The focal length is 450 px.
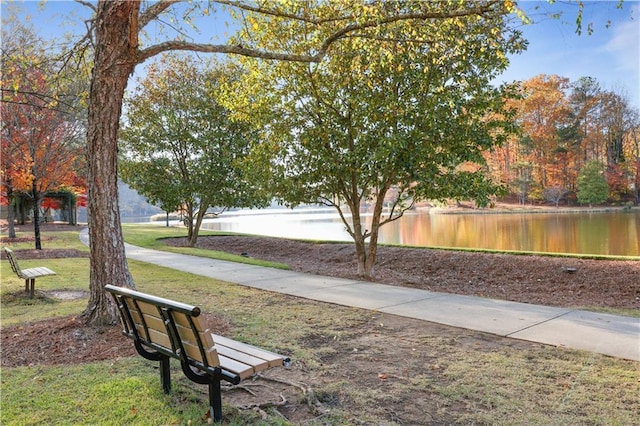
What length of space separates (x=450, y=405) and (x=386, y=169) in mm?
6727

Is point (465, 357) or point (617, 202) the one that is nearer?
point (465, 357)

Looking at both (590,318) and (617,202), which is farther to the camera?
(617,202)

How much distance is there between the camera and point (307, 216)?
60.3m

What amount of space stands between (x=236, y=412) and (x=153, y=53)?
15.2 ft

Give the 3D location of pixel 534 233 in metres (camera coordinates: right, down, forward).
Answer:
(11.11, 1.06, 23.56)

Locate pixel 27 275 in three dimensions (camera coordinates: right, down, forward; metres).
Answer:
(-4.93, 1.05, 7.66)

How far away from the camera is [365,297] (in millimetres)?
7652

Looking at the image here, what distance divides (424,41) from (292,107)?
3.79m

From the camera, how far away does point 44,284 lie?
30.0 feet

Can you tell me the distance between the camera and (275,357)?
3.38 m

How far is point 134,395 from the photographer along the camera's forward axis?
3.64m

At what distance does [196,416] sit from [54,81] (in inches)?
291

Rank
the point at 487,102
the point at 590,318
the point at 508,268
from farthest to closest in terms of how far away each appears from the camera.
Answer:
the point at 508,268 → the point at 487,102 → the point at 590,318

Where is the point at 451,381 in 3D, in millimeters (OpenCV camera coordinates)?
(1119, 1434, 3869)

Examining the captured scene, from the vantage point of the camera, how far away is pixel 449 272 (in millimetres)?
12031

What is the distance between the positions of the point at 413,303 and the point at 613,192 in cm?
5665

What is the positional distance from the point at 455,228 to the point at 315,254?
15510mm

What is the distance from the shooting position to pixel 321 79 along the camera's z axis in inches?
385

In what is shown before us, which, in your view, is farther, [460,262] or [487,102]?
[460,262]

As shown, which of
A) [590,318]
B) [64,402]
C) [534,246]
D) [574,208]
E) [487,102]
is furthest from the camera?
[574,208]

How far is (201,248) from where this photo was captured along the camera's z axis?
1869cm

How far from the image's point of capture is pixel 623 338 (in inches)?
197
